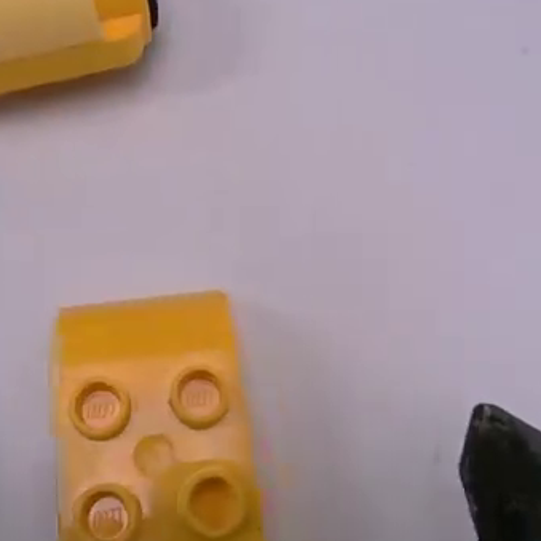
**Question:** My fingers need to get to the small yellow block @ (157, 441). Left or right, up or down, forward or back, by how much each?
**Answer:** 0.5 cm to the left / 0.1 cm up / 0.1 cm back.

